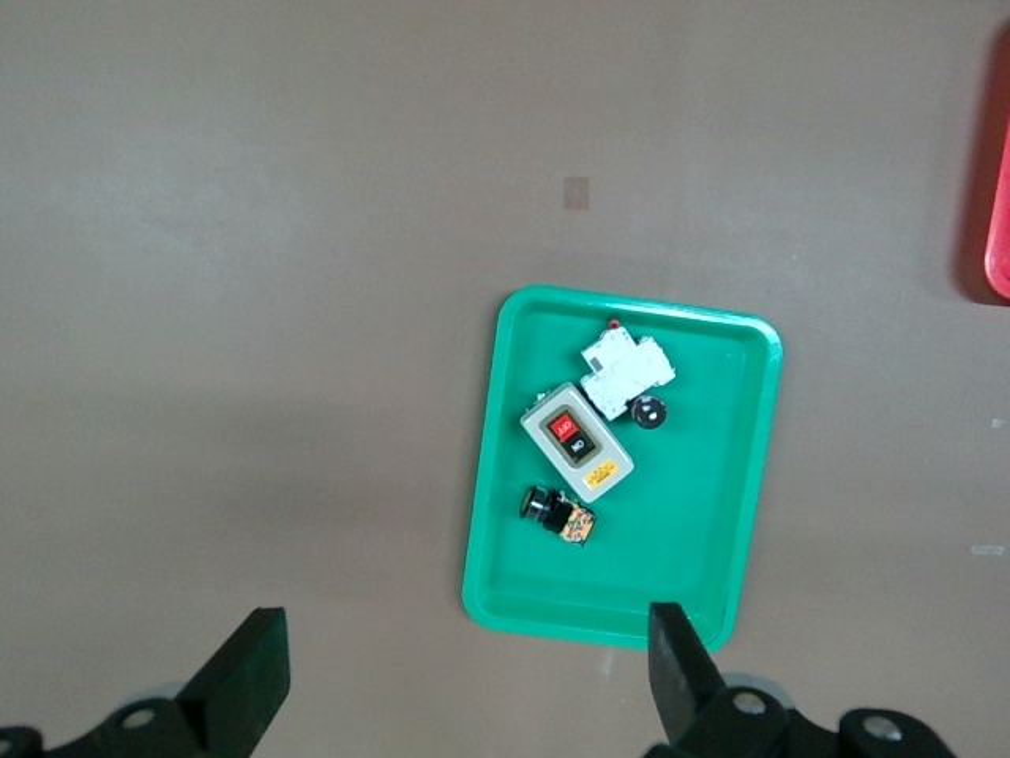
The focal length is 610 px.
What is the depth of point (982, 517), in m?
0.60
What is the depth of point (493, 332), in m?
0.58
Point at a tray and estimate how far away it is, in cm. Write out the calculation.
Location: (671, 536)
Endpoints: (598, 642), (645, 301)
Span in pixels = sqrt((645 - 598)^2 + (642 - 301)^2) = 344 px
True span: about 32.7 cm
Depth = focal length * true span / span in pixels = 610 * 32.7 / 344 = 58.0 cm
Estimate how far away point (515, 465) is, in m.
0.59
